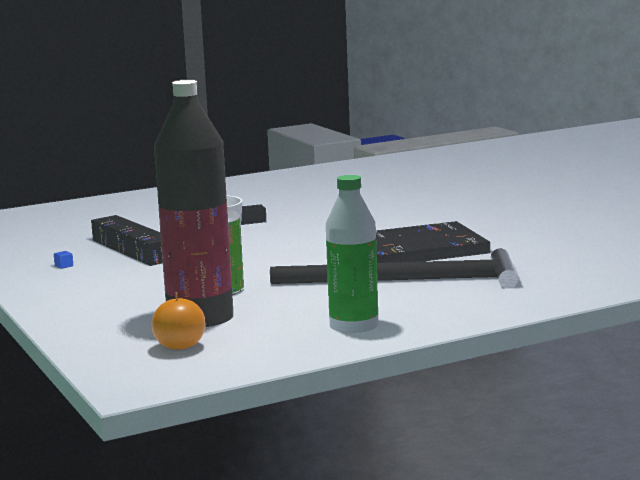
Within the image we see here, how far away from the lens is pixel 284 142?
464.2cm

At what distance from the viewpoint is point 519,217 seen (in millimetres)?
2168

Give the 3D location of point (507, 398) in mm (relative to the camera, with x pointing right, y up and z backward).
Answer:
(450, -380, -3160)

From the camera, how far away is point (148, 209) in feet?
7.632

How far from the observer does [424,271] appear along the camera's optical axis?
1842mm

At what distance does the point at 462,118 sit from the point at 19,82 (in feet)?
6.186

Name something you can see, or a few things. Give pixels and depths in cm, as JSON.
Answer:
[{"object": "hammer", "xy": [412, 270], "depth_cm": 184.3}, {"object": "book", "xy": [429, 243], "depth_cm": 197.0}]

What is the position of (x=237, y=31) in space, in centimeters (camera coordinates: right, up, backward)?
(-32.5, 82.1, -518.9)

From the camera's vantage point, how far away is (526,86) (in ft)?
17.038

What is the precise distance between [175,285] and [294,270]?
0.725 feet

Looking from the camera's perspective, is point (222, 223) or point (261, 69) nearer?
point (222, 223)

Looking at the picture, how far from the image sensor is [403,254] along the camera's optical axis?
6.337 feet

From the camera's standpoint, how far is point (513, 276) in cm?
179.6

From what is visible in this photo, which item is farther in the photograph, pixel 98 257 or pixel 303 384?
pixel 98 257

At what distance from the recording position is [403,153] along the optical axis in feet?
8.879

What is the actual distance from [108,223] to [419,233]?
49.4cm

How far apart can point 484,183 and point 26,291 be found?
91.6cm

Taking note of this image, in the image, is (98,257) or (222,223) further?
(98,257)
